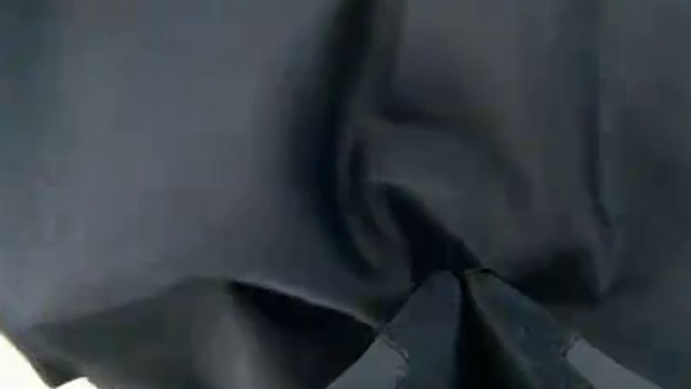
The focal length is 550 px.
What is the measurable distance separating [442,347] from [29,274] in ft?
0.402

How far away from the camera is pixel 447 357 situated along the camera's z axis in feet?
0.222

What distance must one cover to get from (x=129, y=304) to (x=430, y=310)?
0.298ft

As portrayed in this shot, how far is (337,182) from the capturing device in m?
0.128

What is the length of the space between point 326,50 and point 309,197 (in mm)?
34

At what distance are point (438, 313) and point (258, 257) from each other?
0.061 meters

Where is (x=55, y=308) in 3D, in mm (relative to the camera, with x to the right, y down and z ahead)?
(-72, 29, 147)

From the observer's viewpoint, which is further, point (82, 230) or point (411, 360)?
point (82, 230)

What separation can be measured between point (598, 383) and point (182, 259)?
0.104 metres

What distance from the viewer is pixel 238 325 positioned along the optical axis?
140 millimetres

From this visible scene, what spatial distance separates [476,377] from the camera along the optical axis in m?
0.087

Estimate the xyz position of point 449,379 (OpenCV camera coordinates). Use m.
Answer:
(0.012, 0.022, 0.063)

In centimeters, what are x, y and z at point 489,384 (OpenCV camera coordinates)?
(2.2, 2.9, 8.1)

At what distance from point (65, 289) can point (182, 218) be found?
37mm

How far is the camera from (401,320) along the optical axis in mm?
80

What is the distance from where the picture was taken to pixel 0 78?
15.4 cm

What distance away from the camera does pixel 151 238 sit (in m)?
0.140

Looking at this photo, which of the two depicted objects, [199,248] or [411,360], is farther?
[199,248]

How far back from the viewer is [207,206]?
0.135 m

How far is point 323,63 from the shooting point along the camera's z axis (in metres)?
0.125
